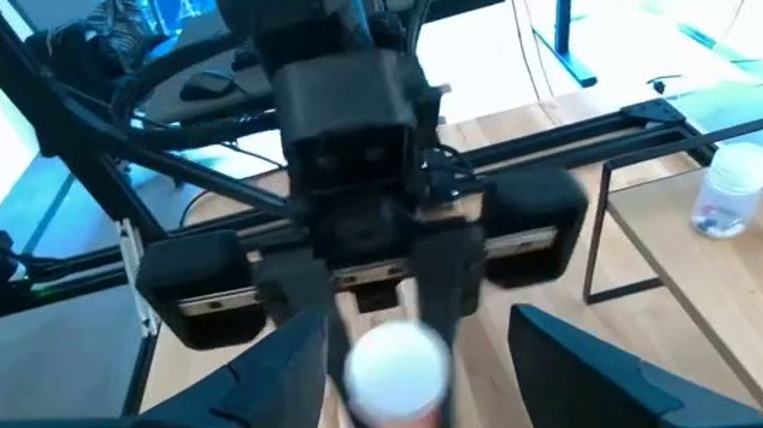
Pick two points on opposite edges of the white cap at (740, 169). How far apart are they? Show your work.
True span ≈ 3.3 cm
Edges: (732, 193), (749, 144)
Span in the image = sqrt((749 - 732)^2 + (193 - 144)^2) = 52 px
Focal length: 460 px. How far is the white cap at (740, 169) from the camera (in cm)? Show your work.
Distance = focal length * true span / span in the image = 460 * 3.3 / 52 = 29.2 cm
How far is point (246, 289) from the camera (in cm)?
19.3
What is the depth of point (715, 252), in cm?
31.7
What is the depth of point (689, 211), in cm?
34.8
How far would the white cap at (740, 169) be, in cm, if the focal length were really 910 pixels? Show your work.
Distance = focal length * true span / span in the image = 910 * 3.3 / 52 = 57.8 cm
